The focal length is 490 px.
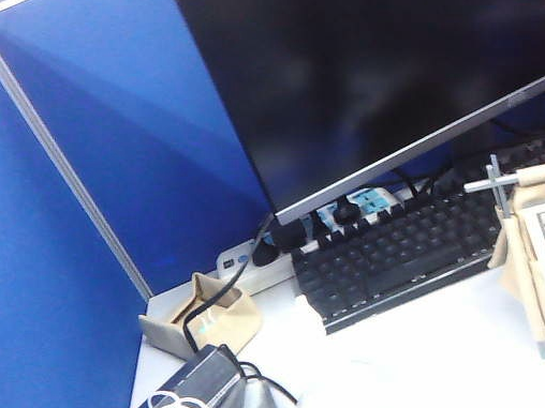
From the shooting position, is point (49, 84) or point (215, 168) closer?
point (49, 84)

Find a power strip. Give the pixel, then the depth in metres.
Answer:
(254,281), 0.659 metres

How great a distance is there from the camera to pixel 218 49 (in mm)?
446

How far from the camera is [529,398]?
1.277 ft

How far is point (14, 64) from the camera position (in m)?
0.596

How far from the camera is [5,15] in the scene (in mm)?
573

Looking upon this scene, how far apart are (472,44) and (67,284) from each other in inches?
20.23

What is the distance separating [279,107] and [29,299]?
0.300 m

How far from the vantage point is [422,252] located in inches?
21.50

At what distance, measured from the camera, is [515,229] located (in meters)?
0.409

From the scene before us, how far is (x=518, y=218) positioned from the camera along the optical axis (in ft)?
1.348

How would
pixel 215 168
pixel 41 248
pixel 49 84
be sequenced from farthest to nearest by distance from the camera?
pixel 215 168
pixel 49 84
pixel 41 248

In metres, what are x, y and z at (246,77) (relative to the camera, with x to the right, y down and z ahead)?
(-0.025, -0.120, 0.461)

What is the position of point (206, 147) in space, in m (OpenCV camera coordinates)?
(-0.092, -0.080, 0.689)

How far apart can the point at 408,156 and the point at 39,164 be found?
43.6cm

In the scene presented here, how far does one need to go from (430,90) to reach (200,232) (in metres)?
0.397

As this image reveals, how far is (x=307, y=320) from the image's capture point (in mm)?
329

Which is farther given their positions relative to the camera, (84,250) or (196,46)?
(84,250)
